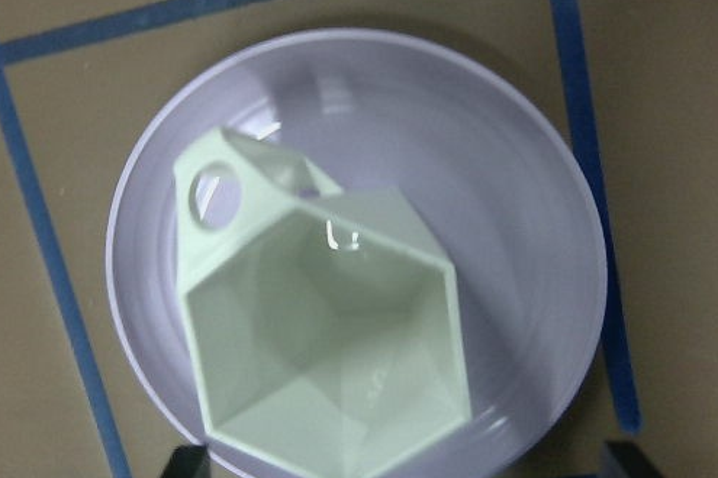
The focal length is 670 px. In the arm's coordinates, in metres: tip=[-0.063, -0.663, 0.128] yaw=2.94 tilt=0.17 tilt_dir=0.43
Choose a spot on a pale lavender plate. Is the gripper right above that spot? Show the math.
Pale lavender plate: at (498, 154)
Where the gripper would land: (428, 285)
Gap right in the image ≈ 0.027 m
Gap up in the image ≈ 0.058 m
Image right, in the arm's axes = (cos(yaw), sin(yaw)) = (cos(2.94), sin(2.94)) = (-0.980, 0.200)
Image up, in the arm's axes = (-sin(yaw), cos(yaw)) = (-0.200, -0.980)
Move = gap right × image right + gap up × image up = 0.027 × (-0.980, 0.200) + 0.058 × (-0.200, -0.980) = (-0.038, -0.051) m
Target = tip + move = (-0.063, -0.663) + (-0.038, -0.051) = (-0.101, -0.714) m
Distance to move = √((-0.038)² + (-0.051)²) = 0.064 m
Lined up (within 0.02 m)? 0.064 ≥ 0.02, so no
